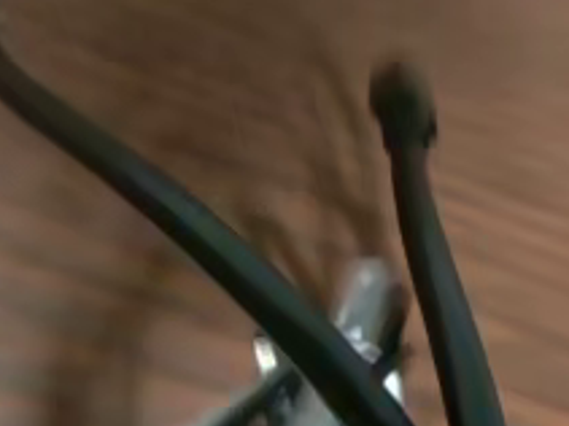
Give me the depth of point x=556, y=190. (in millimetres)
253mm
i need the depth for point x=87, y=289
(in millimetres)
213mm
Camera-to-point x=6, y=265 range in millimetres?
208mm
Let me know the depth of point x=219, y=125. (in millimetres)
223mm
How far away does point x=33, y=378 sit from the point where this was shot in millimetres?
209mm
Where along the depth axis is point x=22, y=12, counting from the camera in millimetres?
210mm
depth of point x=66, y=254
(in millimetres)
212mm
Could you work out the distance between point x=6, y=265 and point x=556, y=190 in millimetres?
147mm
